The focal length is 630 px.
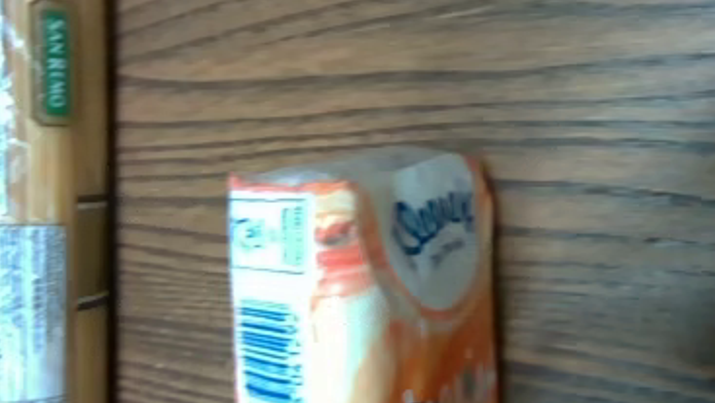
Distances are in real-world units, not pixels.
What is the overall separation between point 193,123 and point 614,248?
4.57 inches

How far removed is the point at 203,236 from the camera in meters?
0.179

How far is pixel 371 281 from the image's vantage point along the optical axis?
0.092m

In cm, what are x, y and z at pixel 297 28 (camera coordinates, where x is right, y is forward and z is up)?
(-1.4, 15.7, 4.2)

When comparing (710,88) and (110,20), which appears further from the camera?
(110,20)

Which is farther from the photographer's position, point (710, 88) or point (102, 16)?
point (102, 16)

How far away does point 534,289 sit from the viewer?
0.126m

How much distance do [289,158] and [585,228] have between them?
75 millimetres

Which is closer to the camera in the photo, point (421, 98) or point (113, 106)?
point (421, 98)

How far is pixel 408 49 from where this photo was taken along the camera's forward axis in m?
0.140

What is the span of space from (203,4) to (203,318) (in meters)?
0.084

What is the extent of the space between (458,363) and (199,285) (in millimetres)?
91

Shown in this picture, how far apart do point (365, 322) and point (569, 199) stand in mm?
53

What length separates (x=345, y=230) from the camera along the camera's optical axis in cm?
9.0

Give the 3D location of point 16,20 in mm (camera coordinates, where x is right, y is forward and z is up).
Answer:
(-87, 177, 47)

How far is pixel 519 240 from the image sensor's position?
5.01 inches

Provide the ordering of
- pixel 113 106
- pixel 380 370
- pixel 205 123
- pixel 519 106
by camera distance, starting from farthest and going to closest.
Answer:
pixel 113 106, pixel 205 123, pixel 519 106, pixel 380 370

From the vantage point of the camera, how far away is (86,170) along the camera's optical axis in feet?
0.620

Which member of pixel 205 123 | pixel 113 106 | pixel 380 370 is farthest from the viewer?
pixel 113 106

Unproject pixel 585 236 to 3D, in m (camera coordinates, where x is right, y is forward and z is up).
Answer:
(0.045, 0.120, -0.007)

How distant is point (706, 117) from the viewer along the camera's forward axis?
10.6 cm

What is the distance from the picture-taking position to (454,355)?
111mm

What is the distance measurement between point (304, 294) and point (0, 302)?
12.6 cm
